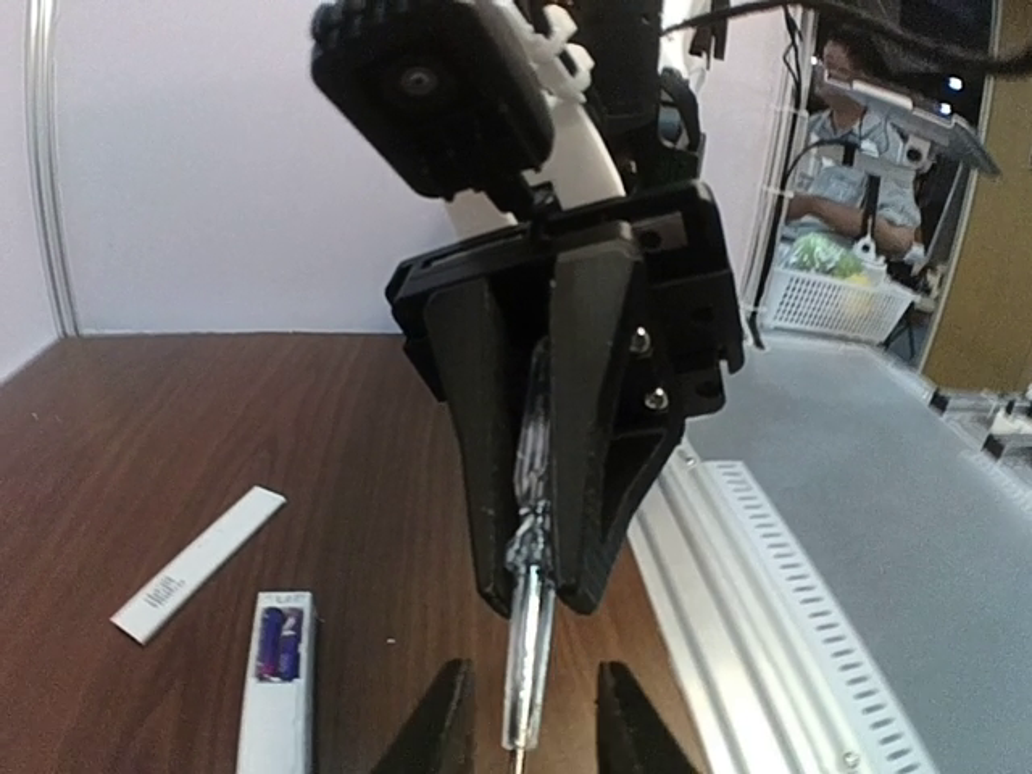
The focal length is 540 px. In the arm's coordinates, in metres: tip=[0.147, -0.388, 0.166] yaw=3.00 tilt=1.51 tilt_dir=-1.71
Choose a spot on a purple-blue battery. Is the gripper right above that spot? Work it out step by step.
Purple-blue battery: at (282, 645)
Where the gripper would land: (535, 684)
Offset right in the picture ≈ -0.117 m
Offset up in the picture ≈ 0.091 m
Picture right, in the arm's axes = (cos(yaw), sin(yaw)) = (cos(3.00), sin(3.00)) = (-0.990, 0.141)
Picture up, in the arm's axes = (-sin(yaw), cos(yaw)) = (-0.141, -0.990)
Move = offset right × picture right + offset up × picture up = -0.117 × (-0.990, 0.141) + 0.091 × (-0.141, -0.990) = (0.103, -0.107) m
Target = tip + move = (0.147, -0.388) + (0.103, -0.107) = (0.250, -0.495) m
Length of the move = √(0.103² + (-0.107)²) = 0.149 m
Lined up (within 0.02 m)? 0.149 ≥ 0.02, so no
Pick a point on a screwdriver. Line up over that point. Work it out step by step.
Screwdriver: at (532, 637)
Where the gripper would land: (535, 684)
Offset right in the picture ≈ -0.001 m
Offset up in the picture ≈ 0.008 m
Picture right, in the arm's axes = (cos(yaw), sin(yaw)) = (cos(3.00), sin(3.00)) = (-0.990, 0.141)
Picture up, in the arm's axes = (-sin(yaw), cos(yaw)) = (-0.141, -0.990)
Move = offset right × picture right + offset up × picture up = -0.001 × (-0.990, 0.141) + 0.008 × (-0.141, -0.990) = (0.000, -0.008) m
Target = tip + move = (0.147, -0.388) + (0.000, -0.008) = (0.147, -0.396) m
Length of the move = √(0.000² + (-0.008)²) = 0.008 m
Lined up before the move (within 0.02 m)? 0.008 < 0.02, so yes
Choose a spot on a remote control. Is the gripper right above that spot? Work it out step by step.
Remote control: at (278, 697)
Where the gripper would land: (535, 684)
Offset right in the picture ≈ -0.111 m
Offset up in the picture ≈ 0.061 m, ignoring height (the point only appears below the landing spot because of the viewpoint)
Picture right, in the arm's axes = (cos(yaw), sin(yaw)) = (cos(3.00), sin(3.00)) = (-0.990, 0.141)
Picture up, in the arm's axes = (-sin(yaw), cos(yaw)) = (-0.141, -0.990)
Move = offset right × picture right + offset up × picture up = -0.111 × (-0.990, 0.141) + 0.061 × (-0.141, -0.990) = (0.101, -0.076) m
Target = tip + move = (0.147, -0.388) + (0.101, -0.076) = (0.248, -0.464) m
Length of the move = √(0.101² + (-0.076)²) = 0.126 m
Lined up (within 0.02 m)? 0.126 ≥ 0.02, so no
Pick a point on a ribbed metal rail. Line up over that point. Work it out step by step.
Ribbed metal rail: at (774, 581)
Where the gripper would land: (535, 684)
Offset right in the picture ≈ 0.171 m
Offset up in the picture ≈ 0.180 m
Picture right, in the arm's axes = (cos(yaw), sin(yaw)) = (cos(3.00), sin(3.00)) = (-0.990, 0.141)
Picture up, in the arm's axes = (-sin(yaw), cos(yaw)) = (-0.141, -0.990)
Move = offset right × picture right + offset up × picture up = 0.171 × (-0.990, 0.141) + 0.180 × (-0.141, -0.990) = (-0.195, -0.154) m
Target = tip + move = (0.147, -0.388) + (-0.195, -0.154) = (-0.048, -0.542) m
Length of the move = √((-0.195)² + (-0.154)²) = 0.248 m
Lined up before the move (within 0.02 m)? 0.248 ≥ 0.02, so no
